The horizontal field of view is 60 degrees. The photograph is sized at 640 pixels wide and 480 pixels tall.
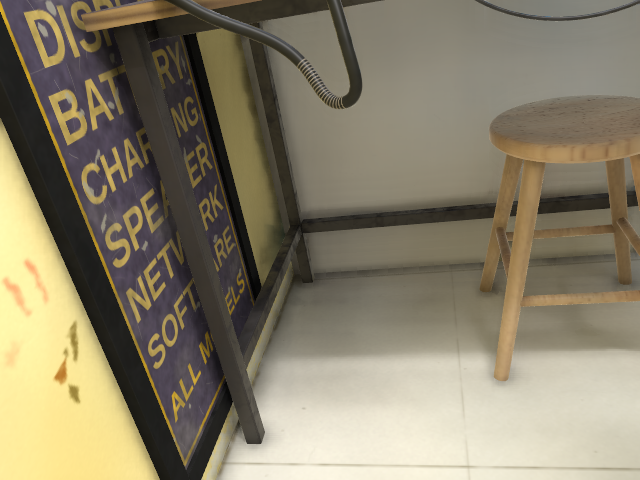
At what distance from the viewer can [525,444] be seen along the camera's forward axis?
92.1 centimetres

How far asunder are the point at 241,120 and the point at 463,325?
67.1cm

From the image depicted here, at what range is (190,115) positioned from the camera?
953 millimetres

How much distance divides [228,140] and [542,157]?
2.001ft

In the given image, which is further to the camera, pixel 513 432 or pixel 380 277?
pixel 380 277

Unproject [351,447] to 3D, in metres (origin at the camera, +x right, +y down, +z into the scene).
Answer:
(0.056, 0.367, 0.979)

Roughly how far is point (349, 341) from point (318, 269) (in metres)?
0.332

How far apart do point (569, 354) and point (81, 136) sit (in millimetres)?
952

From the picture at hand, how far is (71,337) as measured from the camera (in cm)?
63.1

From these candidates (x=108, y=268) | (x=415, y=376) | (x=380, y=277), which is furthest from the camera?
(x=380, y=277)

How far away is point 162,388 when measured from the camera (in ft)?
2.605

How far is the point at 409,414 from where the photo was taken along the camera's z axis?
1.023 m

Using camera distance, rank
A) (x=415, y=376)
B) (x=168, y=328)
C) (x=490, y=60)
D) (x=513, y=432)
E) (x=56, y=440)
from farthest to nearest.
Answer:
1. (x=490, y=60)
2. (x=415, y=376)
3. (x=513, y=432)
4. (x=168, y=328)
5. (x=56, y=440)

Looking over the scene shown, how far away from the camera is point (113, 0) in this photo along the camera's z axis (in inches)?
29.41

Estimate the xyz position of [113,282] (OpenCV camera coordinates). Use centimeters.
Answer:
(-26.0, 5.4, 69.8)

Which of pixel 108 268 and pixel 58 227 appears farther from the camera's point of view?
pixel 108 268

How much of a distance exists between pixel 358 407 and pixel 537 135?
59.0 cm

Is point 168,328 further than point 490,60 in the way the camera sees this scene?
No

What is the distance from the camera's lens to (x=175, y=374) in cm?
83.4

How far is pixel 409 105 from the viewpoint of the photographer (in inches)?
50.40

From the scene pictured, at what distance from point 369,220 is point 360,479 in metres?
0.648

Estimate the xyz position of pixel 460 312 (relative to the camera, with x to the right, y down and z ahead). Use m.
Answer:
(0.322, 0.166, 1.269)

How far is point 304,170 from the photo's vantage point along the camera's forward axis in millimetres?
1400
